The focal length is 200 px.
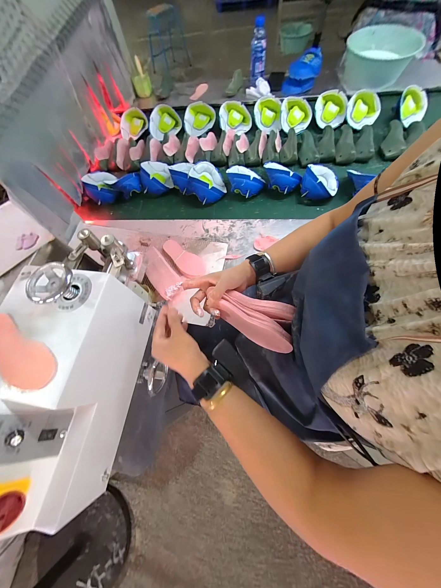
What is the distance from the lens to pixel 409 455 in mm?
156

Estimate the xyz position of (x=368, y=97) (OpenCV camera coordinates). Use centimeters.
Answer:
(66.7, -88.4, 90.2)

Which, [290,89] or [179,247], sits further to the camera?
[290,89]

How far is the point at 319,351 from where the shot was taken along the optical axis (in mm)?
237

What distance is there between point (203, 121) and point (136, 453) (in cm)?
136.8

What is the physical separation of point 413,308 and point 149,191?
0.902 metres

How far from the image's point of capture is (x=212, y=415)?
0.291m

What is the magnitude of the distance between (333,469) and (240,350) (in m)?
0.325

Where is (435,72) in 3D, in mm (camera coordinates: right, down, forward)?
(1073, -1105, 998)

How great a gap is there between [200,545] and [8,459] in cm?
106.5

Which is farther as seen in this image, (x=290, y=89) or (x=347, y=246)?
(x=290, y=89)

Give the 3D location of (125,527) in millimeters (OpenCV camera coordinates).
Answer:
(-429, 1055, 905)

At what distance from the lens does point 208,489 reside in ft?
3.141

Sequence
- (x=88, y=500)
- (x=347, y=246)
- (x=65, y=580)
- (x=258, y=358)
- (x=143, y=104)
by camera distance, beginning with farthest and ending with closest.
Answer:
(x=143, y=104)
(x=65, y=580)
(x=258, y=358)
(x=88, y=500)
(x=347, y=246)

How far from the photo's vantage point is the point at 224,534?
87.7cm

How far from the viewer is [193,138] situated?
943 mm

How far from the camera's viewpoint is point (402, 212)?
208mm

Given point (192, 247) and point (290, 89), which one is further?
point (290, 89)

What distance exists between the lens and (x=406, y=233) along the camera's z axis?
19.4 centimetres

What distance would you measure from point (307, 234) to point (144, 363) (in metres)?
0.482

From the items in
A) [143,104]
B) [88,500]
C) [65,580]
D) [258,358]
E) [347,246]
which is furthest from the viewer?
[143,104]

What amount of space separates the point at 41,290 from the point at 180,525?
122.5cm

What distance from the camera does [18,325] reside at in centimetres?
31.3
